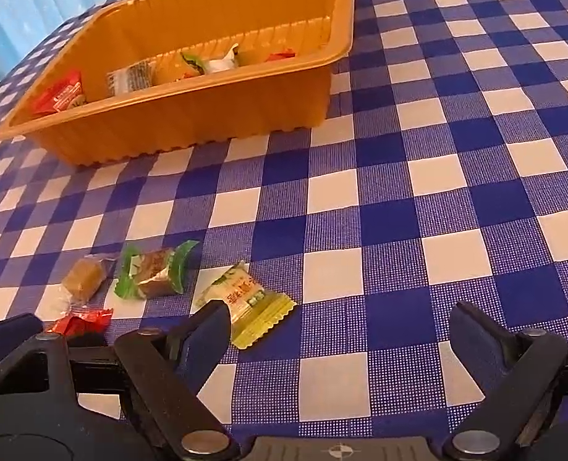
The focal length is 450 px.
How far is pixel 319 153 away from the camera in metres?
0.272

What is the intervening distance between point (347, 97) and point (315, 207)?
100 millimetres

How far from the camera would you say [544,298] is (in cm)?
16.7

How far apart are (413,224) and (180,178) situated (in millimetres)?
155

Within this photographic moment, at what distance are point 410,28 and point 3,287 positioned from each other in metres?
0.372

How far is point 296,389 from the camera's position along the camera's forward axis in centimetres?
17.7

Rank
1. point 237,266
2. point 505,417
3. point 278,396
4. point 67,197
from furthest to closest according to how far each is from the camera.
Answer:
point 67,197 > point 237,266 > point 278,396 > point 505,417

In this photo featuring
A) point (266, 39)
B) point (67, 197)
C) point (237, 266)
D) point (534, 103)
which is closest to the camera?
point (237, 266)

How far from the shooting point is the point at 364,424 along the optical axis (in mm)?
159

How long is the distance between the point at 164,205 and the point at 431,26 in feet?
0.828

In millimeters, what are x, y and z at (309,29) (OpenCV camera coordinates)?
(20, -178, 382)

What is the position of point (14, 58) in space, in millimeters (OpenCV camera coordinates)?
(-916, -543, 1271)

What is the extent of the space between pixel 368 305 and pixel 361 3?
0.321 m

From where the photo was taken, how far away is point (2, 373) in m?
0.074

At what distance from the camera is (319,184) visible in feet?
0.832

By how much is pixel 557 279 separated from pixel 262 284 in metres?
0.134

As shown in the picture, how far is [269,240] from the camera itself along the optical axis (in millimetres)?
238

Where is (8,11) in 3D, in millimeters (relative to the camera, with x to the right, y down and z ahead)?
(-861, -636, 1106)

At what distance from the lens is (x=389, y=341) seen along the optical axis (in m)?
0.180

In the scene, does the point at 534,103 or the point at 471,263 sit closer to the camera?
the point at 471,263

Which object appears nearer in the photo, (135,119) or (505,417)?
(505,417)

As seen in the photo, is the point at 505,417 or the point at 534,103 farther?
the point at 534,103

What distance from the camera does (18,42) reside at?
1196 mm
